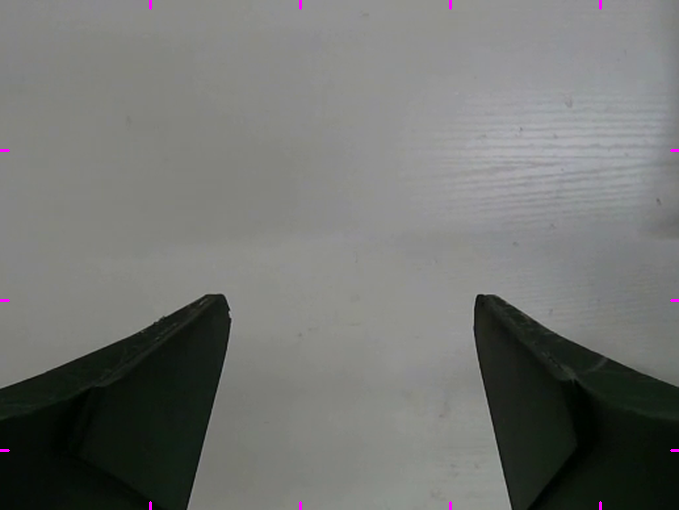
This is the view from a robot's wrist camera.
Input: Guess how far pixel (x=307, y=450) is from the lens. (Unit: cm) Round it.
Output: 31 centimetres.
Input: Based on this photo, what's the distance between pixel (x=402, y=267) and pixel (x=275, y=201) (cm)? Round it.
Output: 9 centimetres.
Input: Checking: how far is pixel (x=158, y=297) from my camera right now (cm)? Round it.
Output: 31 centimetres.
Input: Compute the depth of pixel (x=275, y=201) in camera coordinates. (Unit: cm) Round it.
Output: 31 centimetres.
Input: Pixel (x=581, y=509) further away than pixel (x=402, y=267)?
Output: No.
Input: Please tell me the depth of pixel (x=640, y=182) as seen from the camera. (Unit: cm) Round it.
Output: 30 centimetres.
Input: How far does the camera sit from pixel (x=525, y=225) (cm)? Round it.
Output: 30 centimetres.
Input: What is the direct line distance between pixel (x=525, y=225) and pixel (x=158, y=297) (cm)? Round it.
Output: 22 centimetres.
